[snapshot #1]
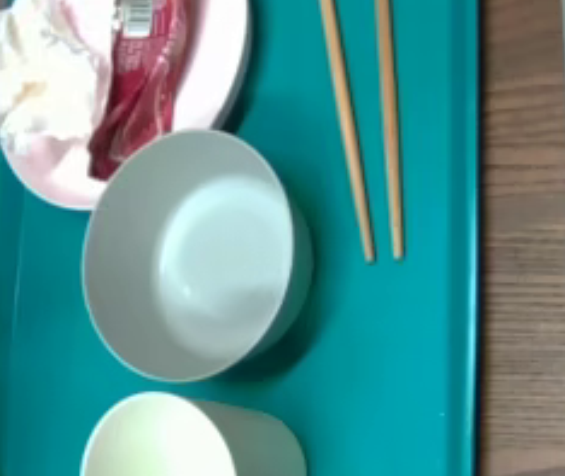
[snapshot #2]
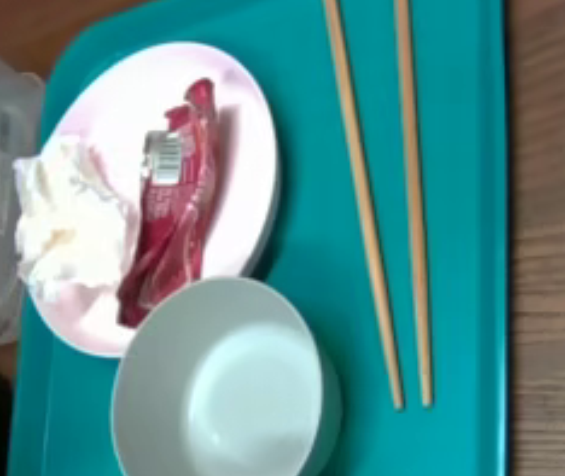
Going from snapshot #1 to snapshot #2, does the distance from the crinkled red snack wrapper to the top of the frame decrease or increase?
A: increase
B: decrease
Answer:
A
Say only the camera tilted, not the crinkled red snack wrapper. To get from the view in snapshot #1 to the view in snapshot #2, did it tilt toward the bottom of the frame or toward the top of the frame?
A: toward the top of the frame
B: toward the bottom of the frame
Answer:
A
